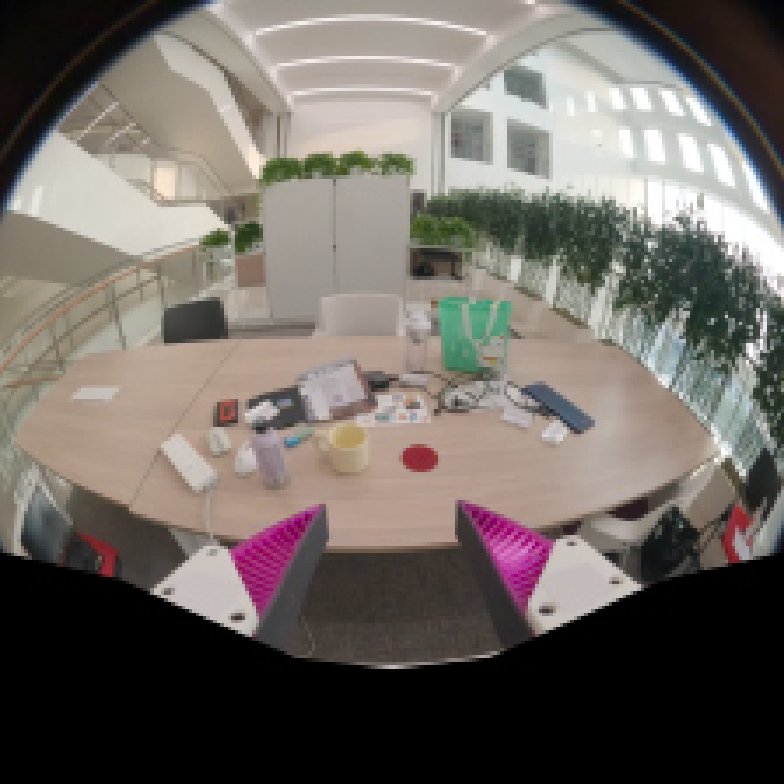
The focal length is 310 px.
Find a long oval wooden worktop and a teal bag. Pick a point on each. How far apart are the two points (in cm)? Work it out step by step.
Long oval wooden worktop: at (141, 477), depth ≈ 57.6 cm
Teal bag: at (474, 330), depth ≈ 103.1 cm
Offset in the image plane ≈ 105.5 cm
Depth offset = 103.1 - 57.6 = 45.5 cm
Total distance = √(offset in the image plane² + depth offset²) = √(105.5² + 45.5²) = 114.9 cm
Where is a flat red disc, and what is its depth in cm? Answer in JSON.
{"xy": [421, 456], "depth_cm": 75.1}
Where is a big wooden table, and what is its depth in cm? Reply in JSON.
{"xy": [141, 439], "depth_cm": 69.7}
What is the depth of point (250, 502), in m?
0.59
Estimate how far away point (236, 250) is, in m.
2.90
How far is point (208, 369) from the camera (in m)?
1.08
